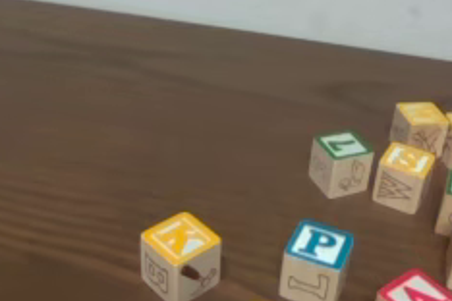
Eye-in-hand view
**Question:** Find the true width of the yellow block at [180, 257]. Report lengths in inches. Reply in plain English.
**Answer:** Side to side, the width of the yellow block at [180, 257] is about 1.8 in.

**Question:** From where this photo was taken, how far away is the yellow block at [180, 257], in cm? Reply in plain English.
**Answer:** Along the camera's viewing axis, the yellow block at [180, 257] is 30.4 cm out.

